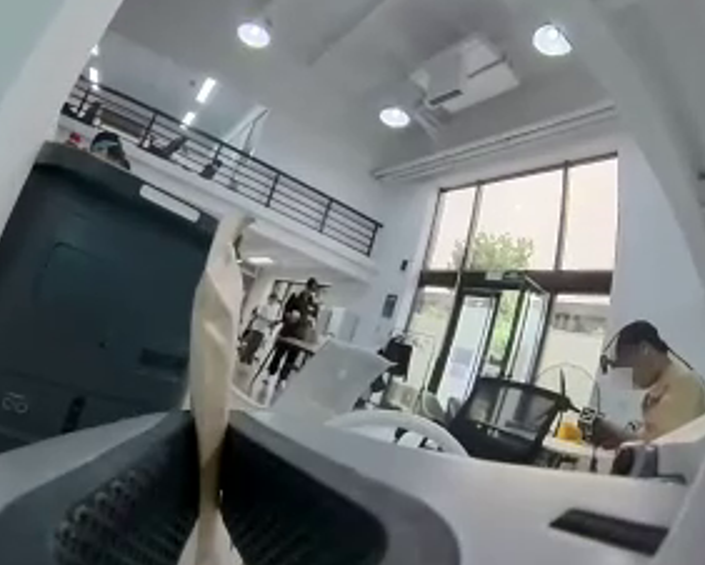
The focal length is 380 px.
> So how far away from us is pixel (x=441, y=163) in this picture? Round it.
about 6.7 meters
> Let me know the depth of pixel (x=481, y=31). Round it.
about 4.9 meters
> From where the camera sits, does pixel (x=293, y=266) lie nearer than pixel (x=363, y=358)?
no
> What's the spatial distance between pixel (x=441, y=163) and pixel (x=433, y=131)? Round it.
about 0.6 meters
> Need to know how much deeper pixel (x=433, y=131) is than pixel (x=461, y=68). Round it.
about 1.4 meters
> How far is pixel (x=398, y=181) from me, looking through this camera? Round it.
about 7.4 meters
